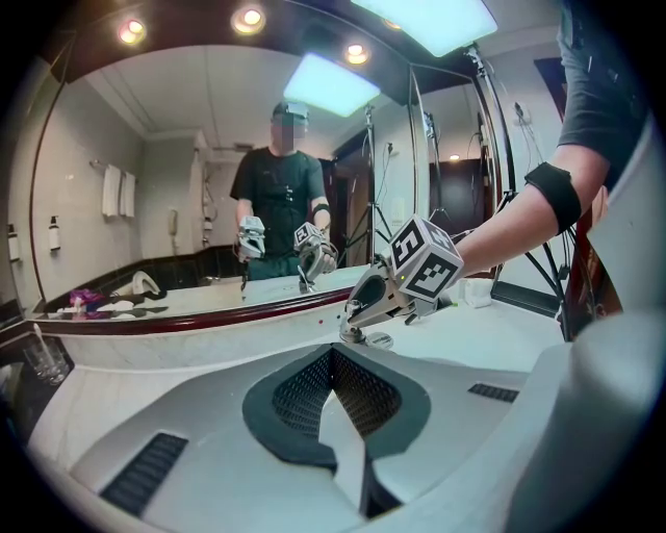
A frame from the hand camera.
**Need depth of the surface at (343, 220) from the camera. Give it in cm.**
200.8 centimeters

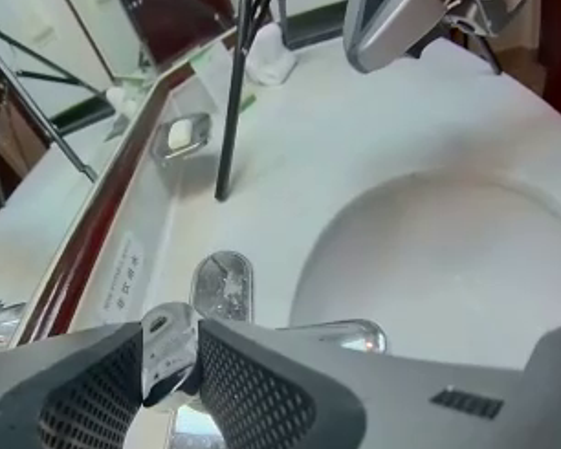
**Need depth of the surface at (275, 167) from the camera. Give it in cm.**
40.6 centimeters

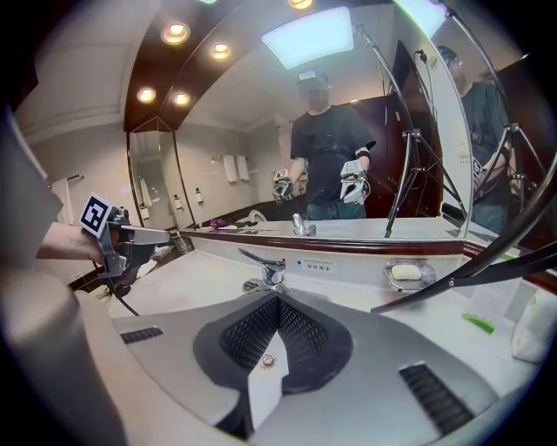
**Need depth of the surface at (345, 273) from the camera. Give it in cm.**
30.6 centimeters

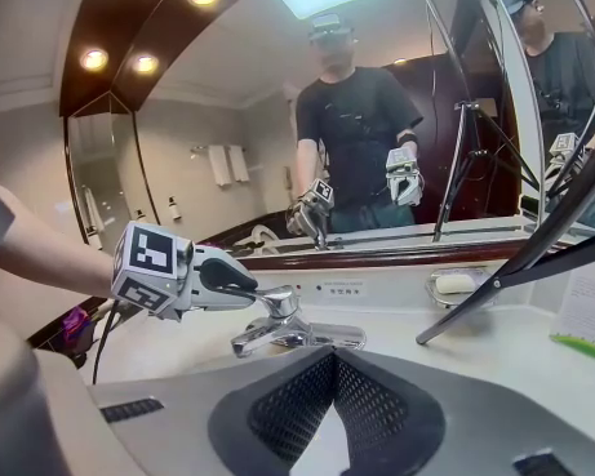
**Need depth of the surface at (354, 332) from the camera. Give it in cm.**
31.5 centimeters

